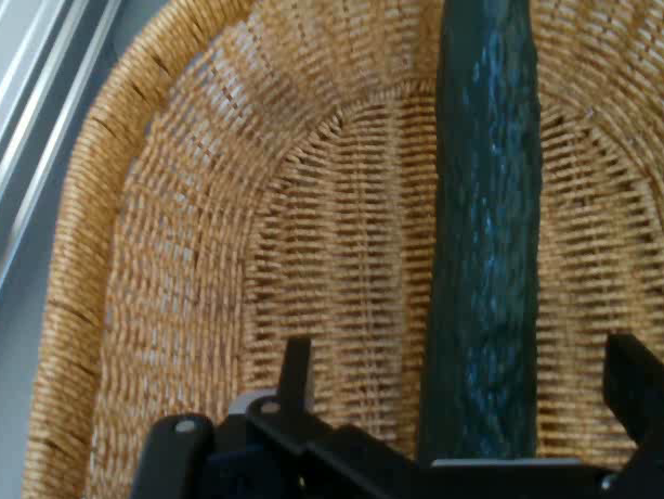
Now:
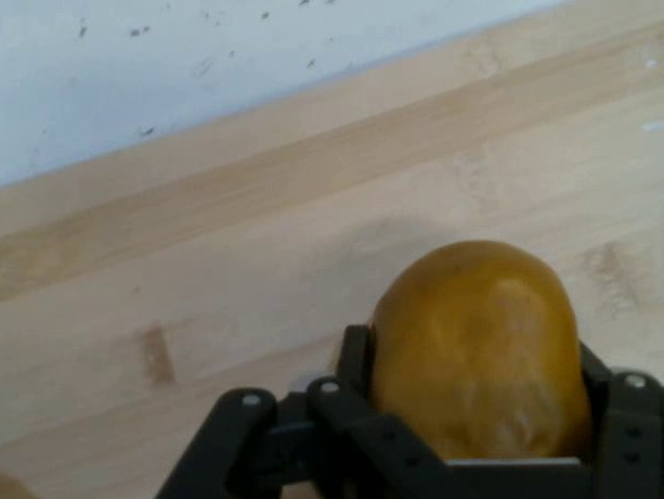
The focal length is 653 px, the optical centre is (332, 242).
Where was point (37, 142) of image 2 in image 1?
out of view
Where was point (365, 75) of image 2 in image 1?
out of view
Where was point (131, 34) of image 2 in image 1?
out of view
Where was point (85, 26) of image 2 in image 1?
out of view
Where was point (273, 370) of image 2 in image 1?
out of view
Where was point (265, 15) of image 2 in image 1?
out of view
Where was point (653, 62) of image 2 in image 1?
out of view
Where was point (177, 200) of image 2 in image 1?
out of view
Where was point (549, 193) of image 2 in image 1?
out of view
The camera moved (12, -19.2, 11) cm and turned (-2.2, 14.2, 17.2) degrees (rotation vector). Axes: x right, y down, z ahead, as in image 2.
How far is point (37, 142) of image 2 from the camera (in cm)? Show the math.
Match in image 1: out of view, so can't triangulate
Depth by eye: about 27.4 cm
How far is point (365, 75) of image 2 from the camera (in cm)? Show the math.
Match in image 1: out of view, so can't triangulate
Depth by eye: about 25.2 cm
